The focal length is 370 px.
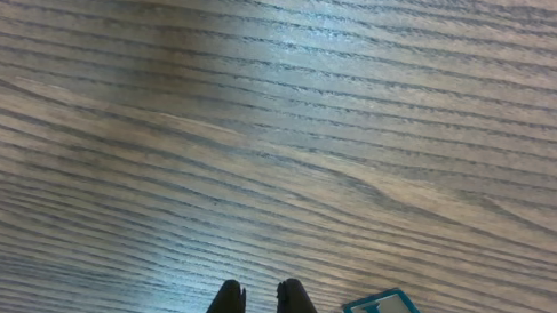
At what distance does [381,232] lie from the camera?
0.555 ft

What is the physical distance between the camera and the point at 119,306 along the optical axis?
0.514 ft

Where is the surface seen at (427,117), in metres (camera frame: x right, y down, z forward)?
(0.062, -0.016, 0.160)

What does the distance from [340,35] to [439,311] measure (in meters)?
0.141

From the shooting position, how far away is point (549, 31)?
16.0 cm

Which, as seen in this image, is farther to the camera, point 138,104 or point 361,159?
point 361,159

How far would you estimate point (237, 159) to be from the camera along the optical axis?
5.90 inches

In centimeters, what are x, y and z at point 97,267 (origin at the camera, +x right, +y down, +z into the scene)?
(-7.7, 4.7, 15.1)

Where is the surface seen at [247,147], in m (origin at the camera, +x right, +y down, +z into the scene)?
(-0.013, -0.003, 0.150)

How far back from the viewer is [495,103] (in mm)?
163

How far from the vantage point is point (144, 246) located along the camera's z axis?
0.152 m

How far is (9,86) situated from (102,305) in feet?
0.318

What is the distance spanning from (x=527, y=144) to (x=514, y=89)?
0.027 meters

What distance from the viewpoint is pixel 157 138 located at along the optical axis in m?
0.143

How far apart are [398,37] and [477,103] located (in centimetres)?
4.6

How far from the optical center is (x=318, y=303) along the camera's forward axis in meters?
0.173

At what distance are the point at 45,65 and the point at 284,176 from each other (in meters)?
0.099

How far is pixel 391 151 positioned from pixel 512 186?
6.3cm

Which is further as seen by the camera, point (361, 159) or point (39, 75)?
point (361, 159)

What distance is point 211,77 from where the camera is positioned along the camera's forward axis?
14.1 centimetres

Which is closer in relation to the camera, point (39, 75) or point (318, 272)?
point (39, 75)
